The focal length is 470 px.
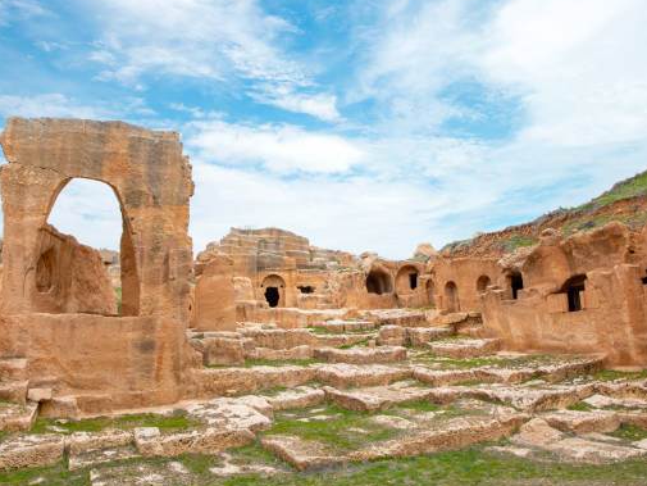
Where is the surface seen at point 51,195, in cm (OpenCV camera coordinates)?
(-427, -74, 746)

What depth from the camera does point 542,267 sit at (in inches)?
485

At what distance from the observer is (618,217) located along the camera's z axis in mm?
26167

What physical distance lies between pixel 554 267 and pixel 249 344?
26.0 feet

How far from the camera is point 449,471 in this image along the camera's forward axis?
509 cm

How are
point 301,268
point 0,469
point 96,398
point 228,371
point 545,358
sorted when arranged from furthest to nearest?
point 301,268 → point 545,358 → point 228,371 → point 96,398 → point 0,469

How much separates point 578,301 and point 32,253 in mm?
12788

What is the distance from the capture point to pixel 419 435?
19.2 ft

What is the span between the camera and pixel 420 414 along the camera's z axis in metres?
7.06

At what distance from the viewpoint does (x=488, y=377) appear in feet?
30.3

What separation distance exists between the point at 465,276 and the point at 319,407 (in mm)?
11372

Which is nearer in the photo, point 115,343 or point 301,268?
point 115,343

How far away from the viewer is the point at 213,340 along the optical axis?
33.2ft

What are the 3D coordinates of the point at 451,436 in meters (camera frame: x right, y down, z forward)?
(1.61, 2.43, 5.91)

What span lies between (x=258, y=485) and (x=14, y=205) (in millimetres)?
5658

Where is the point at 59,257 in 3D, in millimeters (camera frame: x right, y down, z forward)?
(-5092, 274, 9167)

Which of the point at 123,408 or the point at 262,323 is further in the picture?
the point at 262,323

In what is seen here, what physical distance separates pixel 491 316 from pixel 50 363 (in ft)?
36.3

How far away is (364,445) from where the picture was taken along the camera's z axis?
564 centimetres

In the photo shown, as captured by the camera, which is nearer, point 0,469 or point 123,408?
point 0,469

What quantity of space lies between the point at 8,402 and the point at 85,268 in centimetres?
433

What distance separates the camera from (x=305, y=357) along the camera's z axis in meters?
11.7

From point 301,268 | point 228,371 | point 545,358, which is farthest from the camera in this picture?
point 301,268
